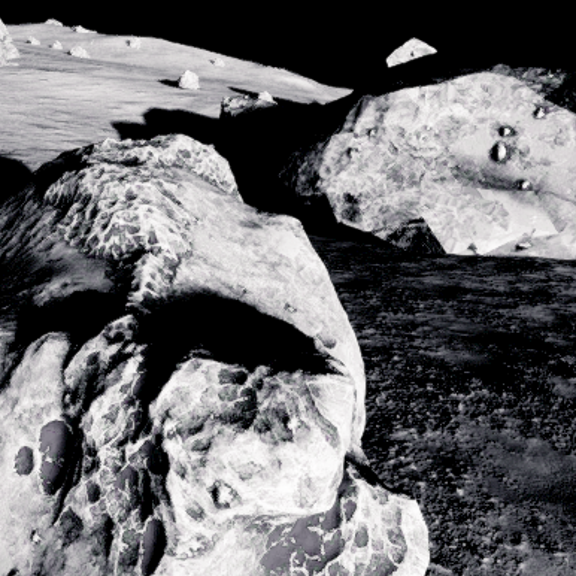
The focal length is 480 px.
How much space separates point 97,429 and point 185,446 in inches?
21.8

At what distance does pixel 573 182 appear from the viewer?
13154 mm

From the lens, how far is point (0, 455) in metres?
2.70

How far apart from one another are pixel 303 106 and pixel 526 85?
10.7 m

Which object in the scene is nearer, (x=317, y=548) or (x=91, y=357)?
(x=91, y=357)

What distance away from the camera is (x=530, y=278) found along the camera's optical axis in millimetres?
14154

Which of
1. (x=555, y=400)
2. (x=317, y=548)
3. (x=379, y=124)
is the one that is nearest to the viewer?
(x=317, y=548)

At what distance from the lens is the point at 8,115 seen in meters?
28.4

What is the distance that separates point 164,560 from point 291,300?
8.76ft

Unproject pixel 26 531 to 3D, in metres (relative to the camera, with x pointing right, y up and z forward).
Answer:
(-1.44, -1.32, 2.60)

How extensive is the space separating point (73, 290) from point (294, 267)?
94.7 inches

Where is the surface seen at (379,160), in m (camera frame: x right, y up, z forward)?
(2.67, 3.88, 14.47)

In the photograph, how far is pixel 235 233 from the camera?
515 centimetres

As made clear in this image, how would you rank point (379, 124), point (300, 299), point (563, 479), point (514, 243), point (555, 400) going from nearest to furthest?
point (300, 299)
point (563, 479)
point (555, 400)
point (514, 243)
point (379, 124)

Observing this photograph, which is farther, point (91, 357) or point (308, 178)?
point (308, 178)

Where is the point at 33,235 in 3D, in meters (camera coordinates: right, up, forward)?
(-2.51, 0.52, 4.35)

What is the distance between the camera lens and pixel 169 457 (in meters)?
2.22

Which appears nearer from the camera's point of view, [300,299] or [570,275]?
[300,299]

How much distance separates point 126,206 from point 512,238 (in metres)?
11.6

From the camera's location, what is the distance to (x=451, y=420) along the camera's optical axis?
6252 millimetres

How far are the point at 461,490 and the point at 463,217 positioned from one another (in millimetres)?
9779

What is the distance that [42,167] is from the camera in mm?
5818

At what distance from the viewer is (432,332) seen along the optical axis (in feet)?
29.9
